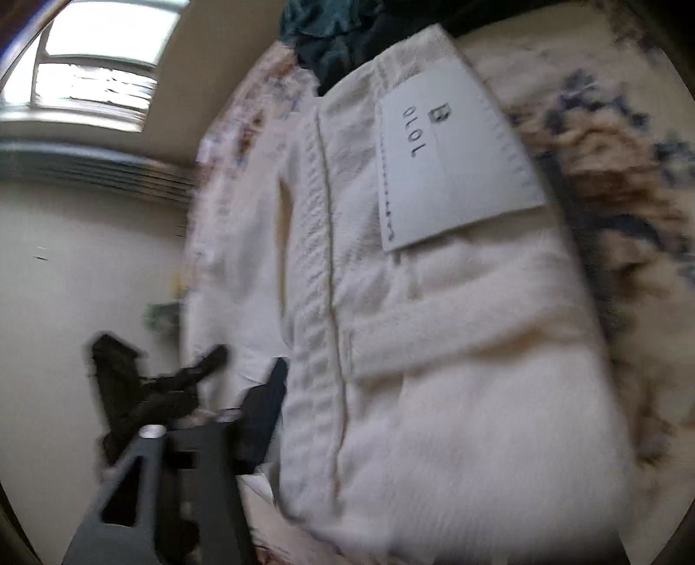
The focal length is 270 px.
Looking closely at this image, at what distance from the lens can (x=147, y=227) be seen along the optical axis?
158.5 centimetres

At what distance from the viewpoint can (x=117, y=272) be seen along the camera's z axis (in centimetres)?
135.1

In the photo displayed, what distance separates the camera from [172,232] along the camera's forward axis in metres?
1.741

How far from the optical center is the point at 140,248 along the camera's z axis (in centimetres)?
152.2

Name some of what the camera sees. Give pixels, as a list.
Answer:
- stitched label (452, 161)

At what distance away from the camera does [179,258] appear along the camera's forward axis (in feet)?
5.753

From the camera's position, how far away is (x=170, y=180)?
1454mm

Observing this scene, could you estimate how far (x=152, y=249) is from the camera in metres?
1.596

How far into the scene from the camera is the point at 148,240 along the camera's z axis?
157.8 cm
